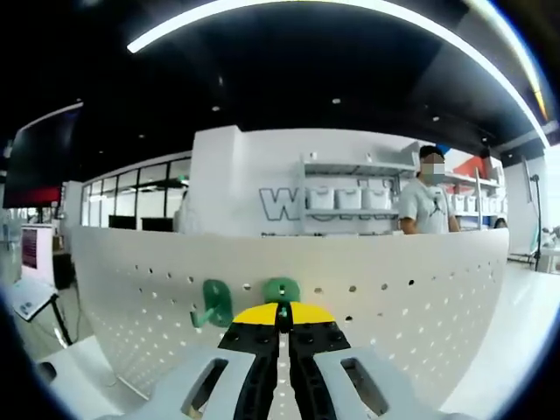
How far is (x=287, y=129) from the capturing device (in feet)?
8.66

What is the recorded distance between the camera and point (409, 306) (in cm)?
11.5

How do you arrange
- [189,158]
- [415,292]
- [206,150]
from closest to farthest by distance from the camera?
1. [415,292]
2. [206,150]
3. [189,158]

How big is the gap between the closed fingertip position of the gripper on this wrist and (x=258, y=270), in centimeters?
3.3

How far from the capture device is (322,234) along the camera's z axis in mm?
2534

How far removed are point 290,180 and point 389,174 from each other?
1475mm

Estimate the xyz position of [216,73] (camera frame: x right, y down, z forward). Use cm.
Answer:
(-72.7, -156.4, 147.0)

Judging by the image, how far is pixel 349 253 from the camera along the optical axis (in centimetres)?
12.3

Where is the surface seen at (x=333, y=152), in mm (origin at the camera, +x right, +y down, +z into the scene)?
(743, -945, 2554)

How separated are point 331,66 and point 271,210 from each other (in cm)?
202.4

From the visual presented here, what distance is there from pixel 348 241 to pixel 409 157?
2.80 meters

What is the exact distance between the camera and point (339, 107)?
6.742ft

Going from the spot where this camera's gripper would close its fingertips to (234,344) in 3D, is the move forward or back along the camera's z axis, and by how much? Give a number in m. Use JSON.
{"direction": "back", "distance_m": 0.068}

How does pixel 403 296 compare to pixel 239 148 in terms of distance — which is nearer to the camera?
pixel 403 296

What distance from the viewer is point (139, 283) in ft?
0.47

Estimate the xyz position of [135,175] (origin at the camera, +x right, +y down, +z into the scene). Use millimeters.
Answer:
(-3597, -1005, 3361)

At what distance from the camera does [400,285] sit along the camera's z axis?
0.12m

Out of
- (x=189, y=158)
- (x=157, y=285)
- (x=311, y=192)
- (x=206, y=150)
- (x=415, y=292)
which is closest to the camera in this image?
(x=415, y=292)

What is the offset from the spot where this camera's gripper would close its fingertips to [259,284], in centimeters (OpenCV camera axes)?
(-2.9, -0.5, 0.1)

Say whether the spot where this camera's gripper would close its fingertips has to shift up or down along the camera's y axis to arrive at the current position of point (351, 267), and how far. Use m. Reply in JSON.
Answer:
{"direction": "up", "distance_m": 0.019}

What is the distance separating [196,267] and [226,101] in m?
2.47

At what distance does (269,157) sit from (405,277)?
273.0 centimetres

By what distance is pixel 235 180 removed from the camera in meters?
2.54

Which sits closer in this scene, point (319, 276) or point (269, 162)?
point (319, 276)

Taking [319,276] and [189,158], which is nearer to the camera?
[319,276]

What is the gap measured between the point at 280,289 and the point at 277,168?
2.63m

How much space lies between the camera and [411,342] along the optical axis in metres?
0.11
